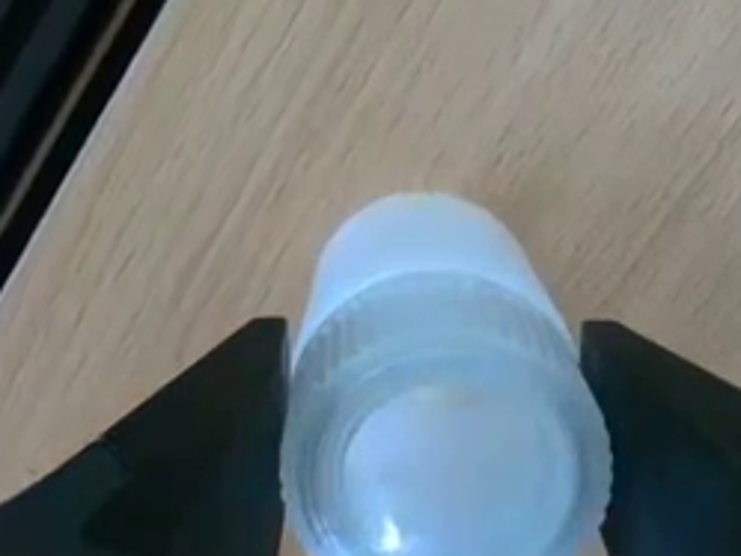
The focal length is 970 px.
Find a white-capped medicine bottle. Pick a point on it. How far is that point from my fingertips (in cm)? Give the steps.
Where the fingertips would meet: at (437, 362), depth: about 11.0 cm
White-capped medicine bottle: at (447, 453), depth: about 7.9 cm
Forward = object depth - fingertip depth = 7.9 - 11.0 = -3.1 cm
Right of the fingertips: about -0.2 cm
Down from the fingertips: about 0.2 cm
Total distance = sqrt(forward^2 + right^2 + down^2) = sqrt((-3.1)^2 + (-0.2)^2 + 0.2^2) = 3.1 cm
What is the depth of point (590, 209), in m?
0.156
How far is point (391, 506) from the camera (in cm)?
8.0
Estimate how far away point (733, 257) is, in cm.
15.6
